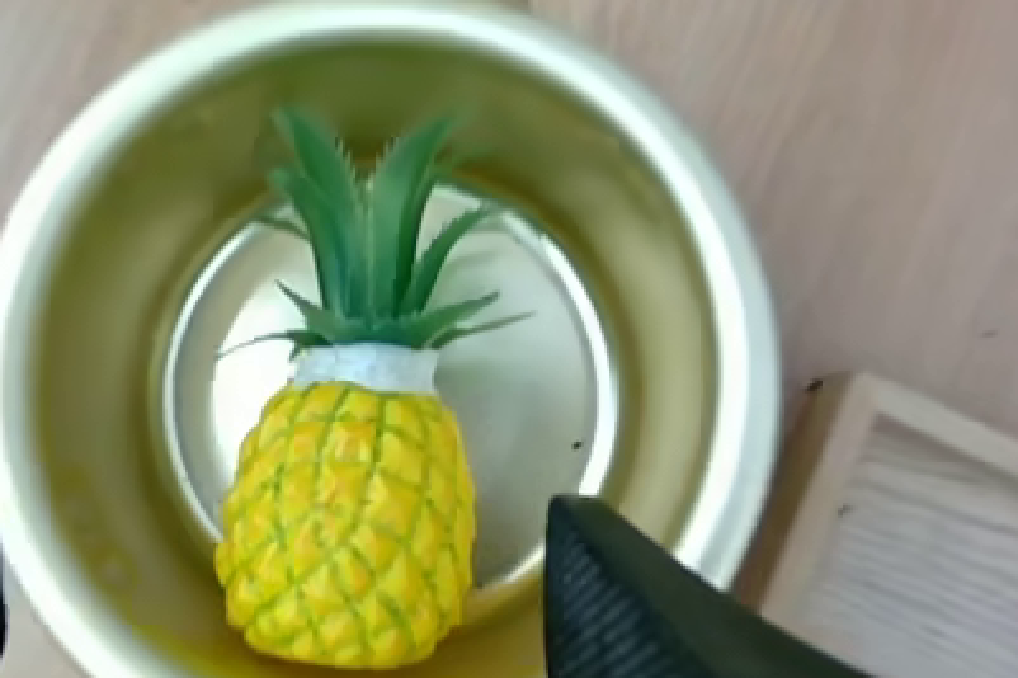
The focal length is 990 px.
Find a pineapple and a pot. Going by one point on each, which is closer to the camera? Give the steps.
Pineapple: pixel (351, 511), depth: about 21.1 cm
Pot: pixel (148, 430), depth: about 26.5 cm
Compare the depths: 21.1 < 26.5
Closer to the camera: pineapple
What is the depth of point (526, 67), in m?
0.233
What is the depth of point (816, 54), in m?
0.308
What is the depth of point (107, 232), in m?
0.241
